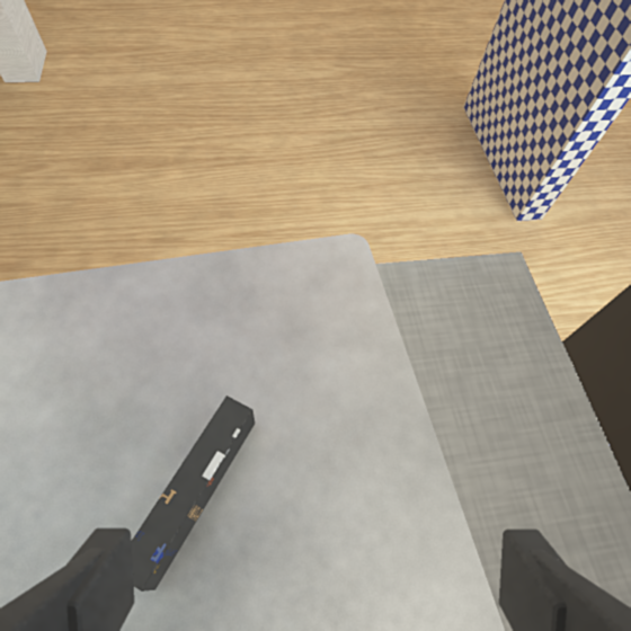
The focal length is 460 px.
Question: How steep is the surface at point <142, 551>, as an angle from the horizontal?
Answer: Approx. 0 deg.

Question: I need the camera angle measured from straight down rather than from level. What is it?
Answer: Approx. 30 deg.

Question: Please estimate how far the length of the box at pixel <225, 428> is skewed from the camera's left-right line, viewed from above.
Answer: Approx. 63 deg.

